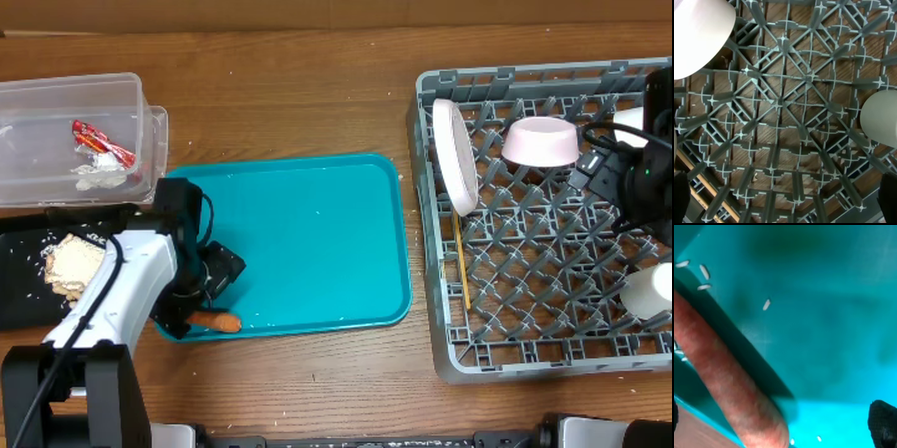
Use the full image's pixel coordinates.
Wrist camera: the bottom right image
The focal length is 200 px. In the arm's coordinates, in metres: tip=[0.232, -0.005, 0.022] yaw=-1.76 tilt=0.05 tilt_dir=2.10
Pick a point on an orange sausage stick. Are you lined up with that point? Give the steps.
Orange sausage stick: pixel (717, 367)
Where the gripper would land: (774, 369)
Error right in the picture ≈ -0.027 m
Error up in the picture ≈ 0.015 m
Picture right, in the arm's axes = (cos(yaw), sin(yaw)) = (cos(-1.76), sin(-1.76)) = (-0.188, -0.982)
Picture up, in the arm's axes = (-sin(yaw), cos(yaw)) = (0.982, -0.188)
Move = error right × picture right + error up × picture up = -0.027 × (-0.188, -0.982) + 0.015 × (0.982, -0.188) = (0.020, 0.024) m
New position = tip + move = (0.232, -0.005) + (0.020, 0.024) = (0.252, 0.019) m
Distance to move = √(0.020² + 0.024²) = 0.031 m
Lined up (within 0.02 m)? 0.031 ≥ 0.02, so no
